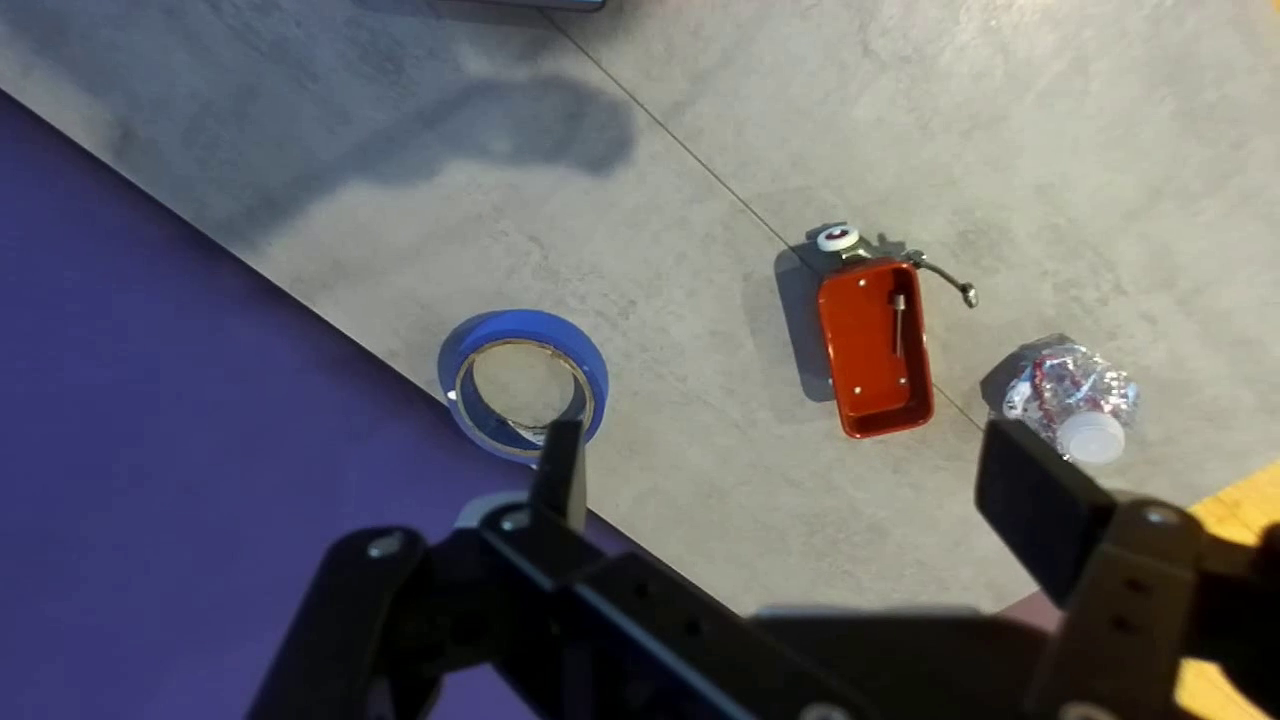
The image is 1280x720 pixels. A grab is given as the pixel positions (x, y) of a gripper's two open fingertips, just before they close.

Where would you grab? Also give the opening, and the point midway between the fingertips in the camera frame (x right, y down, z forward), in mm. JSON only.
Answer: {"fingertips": [[800, 336], [932, 306]], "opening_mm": 71, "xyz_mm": [121, -23, 403]}

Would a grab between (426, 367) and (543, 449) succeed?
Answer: Yes

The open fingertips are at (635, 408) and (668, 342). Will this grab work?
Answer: No

